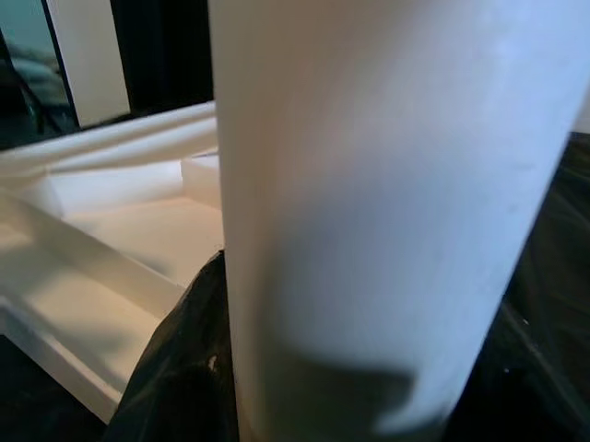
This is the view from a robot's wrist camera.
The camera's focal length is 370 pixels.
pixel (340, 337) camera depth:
2.1 inches
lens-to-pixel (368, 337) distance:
2.1 inches
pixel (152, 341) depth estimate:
2.6 inches
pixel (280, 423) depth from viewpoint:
2.4 inches
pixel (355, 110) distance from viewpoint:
1.8 inches
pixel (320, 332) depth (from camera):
2.1 inches
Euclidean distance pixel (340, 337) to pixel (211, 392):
0.9 inches
